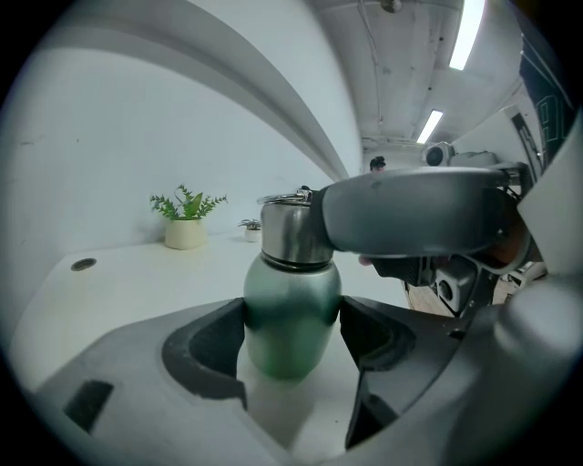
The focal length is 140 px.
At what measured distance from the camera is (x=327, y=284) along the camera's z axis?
6.7 centimetres

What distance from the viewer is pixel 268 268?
0.07 m

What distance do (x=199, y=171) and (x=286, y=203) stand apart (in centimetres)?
51.1

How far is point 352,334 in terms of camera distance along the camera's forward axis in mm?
64

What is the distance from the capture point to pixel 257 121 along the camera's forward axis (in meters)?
0.56

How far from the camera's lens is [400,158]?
10.147ft

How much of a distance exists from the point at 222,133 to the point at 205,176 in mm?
189

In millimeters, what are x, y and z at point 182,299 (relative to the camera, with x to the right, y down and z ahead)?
(-151, 95, 150)

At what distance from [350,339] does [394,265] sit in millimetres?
81

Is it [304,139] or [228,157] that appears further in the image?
[304,139]

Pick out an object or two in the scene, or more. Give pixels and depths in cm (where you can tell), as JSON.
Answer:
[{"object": "white table", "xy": [137, 272]}, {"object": "travel cup", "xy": [292, 313], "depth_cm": 6.2}, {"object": "ceiling strip lights", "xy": [467, 32]}]

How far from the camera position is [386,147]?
10.254 feet

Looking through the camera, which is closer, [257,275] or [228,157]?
[257,275]

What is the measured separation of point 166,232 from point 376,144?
4629 mm

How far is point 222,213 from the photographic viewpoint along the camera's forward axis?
0.53 meters

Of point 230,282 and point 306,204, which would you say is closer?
point 306,204

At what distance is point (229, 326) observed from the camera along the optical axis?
6.0 cm

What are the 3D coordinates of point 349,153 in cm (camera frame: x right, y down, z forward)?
(82.8, -112.0, 171.5)
